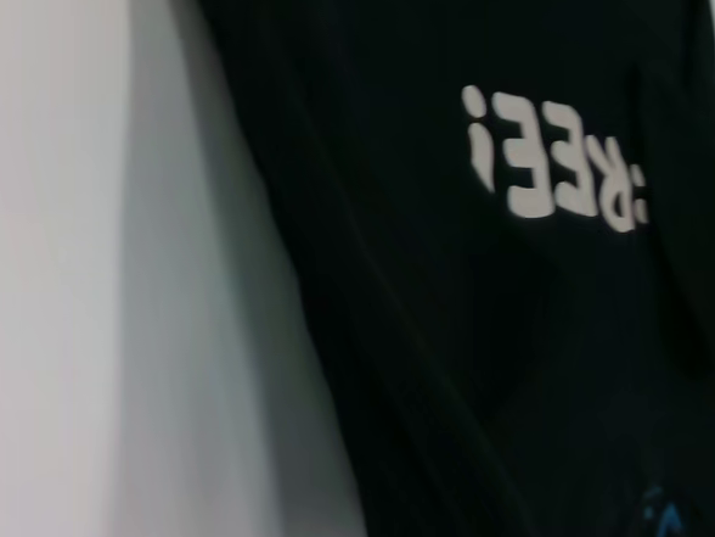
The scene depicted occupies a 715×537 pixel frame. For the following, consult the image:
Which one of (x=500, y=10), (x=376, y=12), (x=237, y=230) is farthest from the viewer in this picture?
(x=500, y=10)

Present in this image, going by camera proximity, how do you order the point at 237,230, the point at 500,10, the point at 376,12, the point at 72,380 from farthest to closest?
the point at 500,10 → the point at 376,12 → the point at 237,230 → the point at 72,380

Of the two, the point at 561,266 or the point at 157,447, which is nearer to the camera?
the point at 157,447

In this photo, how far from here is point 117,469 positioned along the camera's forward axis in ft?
0.55

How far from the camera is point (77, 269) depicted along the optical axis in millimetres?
170

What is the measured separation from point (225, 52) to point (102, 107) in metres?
0.04

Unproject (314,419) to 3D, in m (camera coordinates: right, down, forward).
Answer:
(-0.012, 0.043, 0.210)

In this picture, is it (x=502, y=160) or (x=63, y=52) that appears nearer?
(x=63, y=52)

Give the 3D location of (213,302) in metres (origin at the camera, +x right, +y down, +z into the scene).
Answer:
(-0.038, 0.009, 0.194)

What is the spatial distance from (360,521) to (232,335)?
0.07m

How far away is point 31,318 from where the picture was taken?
161 millimetres

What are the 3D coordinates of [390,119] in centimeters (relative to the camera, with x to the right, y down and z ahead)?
(1.1, -5.0, 25.0)

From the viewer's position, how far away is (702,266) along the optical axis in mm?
405

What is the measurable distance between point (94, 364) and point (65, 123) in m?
0.06

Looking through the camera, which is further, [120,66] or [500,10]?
[500,10]

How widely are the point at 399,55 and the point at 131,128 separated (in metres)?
0.11

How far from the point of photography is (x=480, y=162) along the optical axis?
0.28 meters

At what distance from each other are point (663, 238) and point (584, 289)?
0.10 metres

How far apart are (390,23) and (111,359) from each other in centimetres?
15.7

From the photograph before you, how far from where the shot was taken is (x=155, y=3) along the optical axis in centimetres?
20.2

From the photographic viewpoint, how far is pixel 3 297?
158 mm

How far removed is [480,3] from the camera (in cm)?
31.5

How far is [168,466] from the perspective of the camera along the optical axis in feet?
0.58
